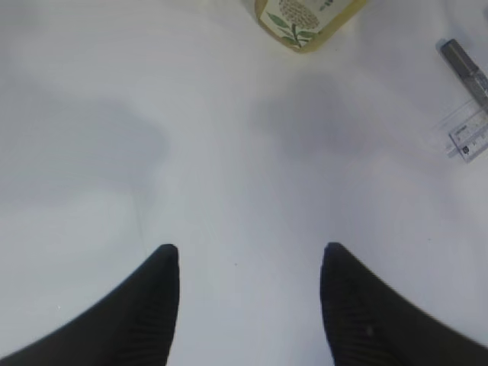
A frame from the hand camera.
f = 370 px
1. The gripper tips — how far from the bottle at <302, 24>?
around 155 millimeters
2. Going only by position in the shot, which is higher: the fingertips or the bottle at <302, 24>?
the bottle at <302, 24>
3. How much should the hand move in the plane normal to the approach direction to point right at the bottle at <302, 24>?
30 millimeters to the right, 73 millimeters up
